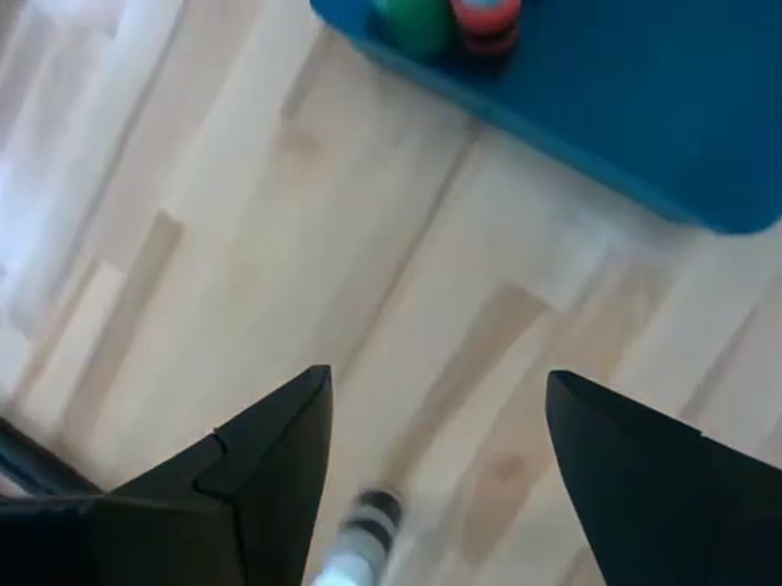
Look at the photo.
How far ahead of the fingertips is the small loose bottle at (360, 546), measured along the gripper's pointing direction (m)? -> ~0.119 m.
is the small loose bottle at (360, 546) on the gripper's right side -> No.
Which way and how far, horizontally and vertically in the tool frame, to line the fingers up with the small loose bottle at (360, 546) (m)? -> Left 0.027 m; down 0.162 m.
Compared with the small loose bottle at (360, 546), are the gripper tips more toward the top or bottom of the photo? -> Top.
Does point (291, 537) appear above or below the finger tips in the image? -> Below.
